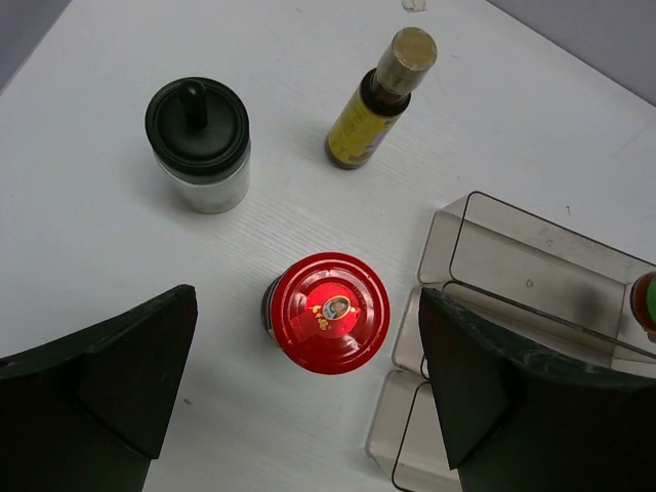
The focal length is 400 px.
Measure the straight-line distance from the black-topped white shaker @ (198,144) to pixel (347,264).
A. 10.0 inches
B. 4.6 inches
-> B
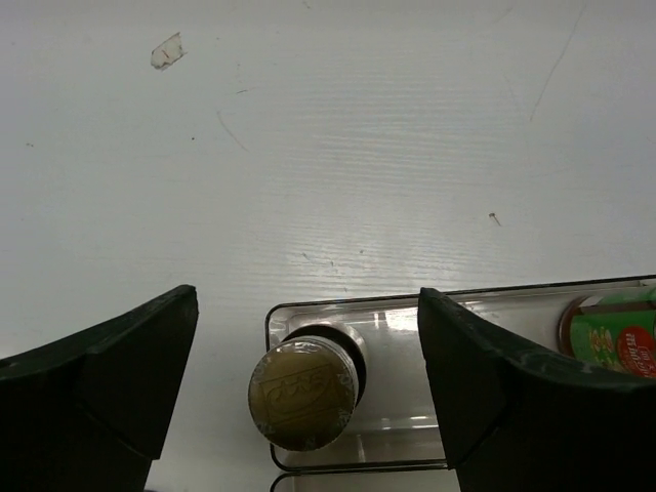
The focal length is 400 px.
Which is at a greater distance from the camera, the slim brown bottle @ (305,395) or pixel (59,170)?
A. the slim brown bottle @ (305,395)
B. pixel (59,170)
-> B
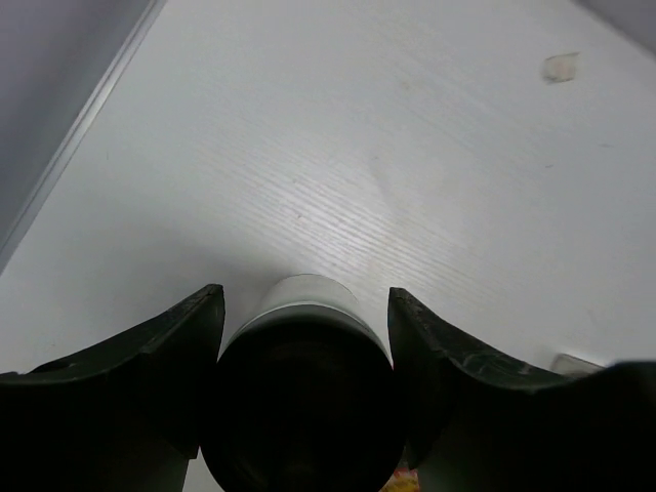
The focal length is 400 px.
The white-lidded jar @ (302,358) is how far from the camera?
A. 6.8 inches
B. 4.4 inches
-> B
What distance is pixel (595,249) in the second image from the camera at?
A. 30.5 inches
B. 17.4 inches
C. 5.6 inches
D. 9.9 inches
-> D
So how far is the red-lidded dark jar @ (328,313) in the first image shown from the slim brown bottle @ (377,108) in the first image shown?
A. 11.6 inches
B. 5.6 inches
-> B
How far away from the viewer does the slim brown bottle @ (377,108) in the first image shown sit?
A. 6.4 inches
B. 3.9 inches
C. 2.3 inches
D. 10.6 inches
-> D
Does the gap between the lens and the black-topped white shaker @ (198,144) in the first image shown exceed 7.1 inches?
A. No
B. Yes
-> B
